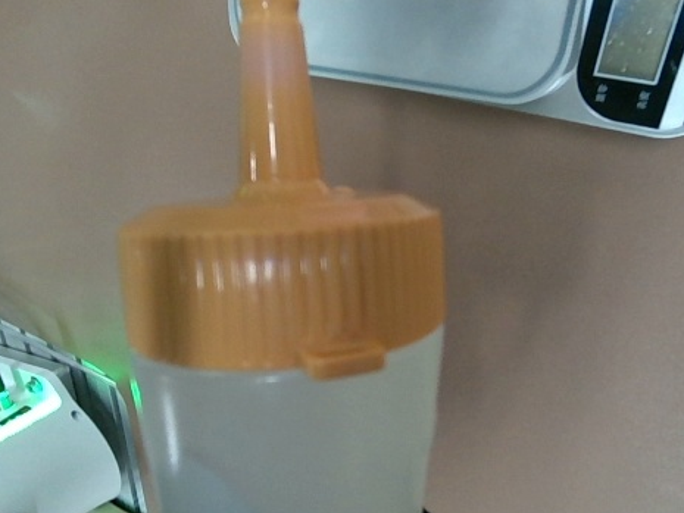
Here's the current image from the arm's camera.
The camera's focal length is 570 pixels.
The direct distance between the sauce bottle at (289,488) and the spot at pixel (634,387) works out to 8.9 inches.
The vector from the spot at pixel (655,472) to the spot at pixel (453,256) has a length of 5.9 inches.
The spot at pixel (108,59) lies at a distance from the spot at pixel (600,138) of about 11.4 inches.
